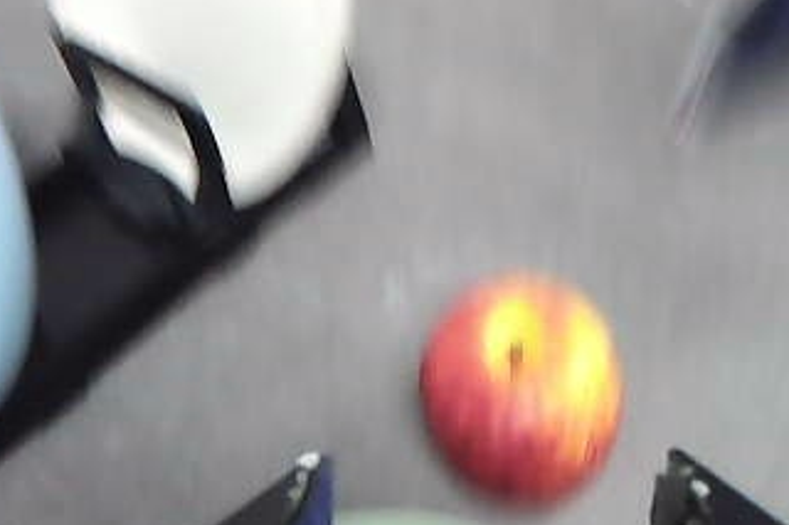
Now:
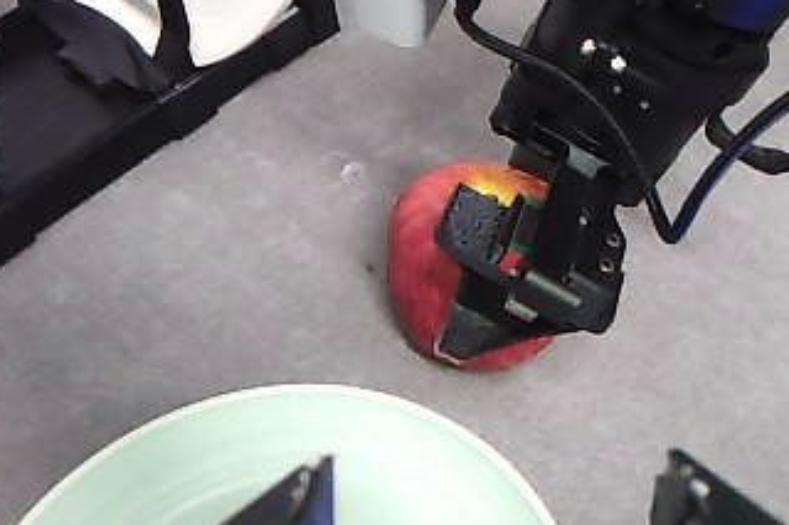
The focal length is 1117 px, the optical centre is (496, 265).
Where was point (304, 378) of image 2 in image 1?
[360, 515]
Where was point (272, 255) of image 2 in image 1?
[321, 388]
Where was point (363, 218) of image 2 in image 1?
[410, 342]
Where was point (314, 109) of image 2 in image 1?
[354, 235]
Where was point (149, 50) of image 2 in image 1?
[188, 192]
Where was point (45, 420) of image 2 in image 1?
out of view
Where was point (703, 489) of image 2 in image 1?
on the gripper
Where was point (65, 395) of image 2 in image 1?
out of view
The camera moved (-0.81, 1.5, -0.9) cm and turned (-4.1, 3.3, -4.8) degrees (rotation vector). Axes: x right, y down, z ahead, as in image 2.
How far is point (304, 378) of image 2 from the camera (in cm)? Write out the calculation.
Same point in image 1: (360, 515)
Lens distortion: small
With the camera's turn undone = (360, 515) rotated by (4.1, -3.3, 4.8) degrees = (279, 419)
Parallax in y = 419 − 378 = 41 px
Pixels from centre = 419 − 265 = 154 px
Depth = (focal length × move down − pixels from centre × move ahead) ÷ parallax = (1117 × 1.5 − 154 × (-0.9)) ÷ 41 = (1675.5 − (-138.6)) ÷ 41 = 1814.1 ÷ 41 = 44.2 cm
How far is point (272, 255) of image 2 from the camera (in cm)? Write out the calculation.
Same point in image 1: (321, 388)
Lens distortion: small
With the camera's turn undone = (321, 388) rotated by (4.1, -3.3, 4.8) degrees = (249, 291)
Parallax in y = 291 − 255 = 36 px
Pixels from centre = 291 − 265 = 26 px
Depth = (focal length × move down − pixels from centre × move ahead) ÷ parallax = (1117 × 1.5 − 26 × (-0.9)) ÷ 36 = (1675.5 − (-23.4)) ÷ 36 = 1698.9 ÷ 36 = 47.2 cm
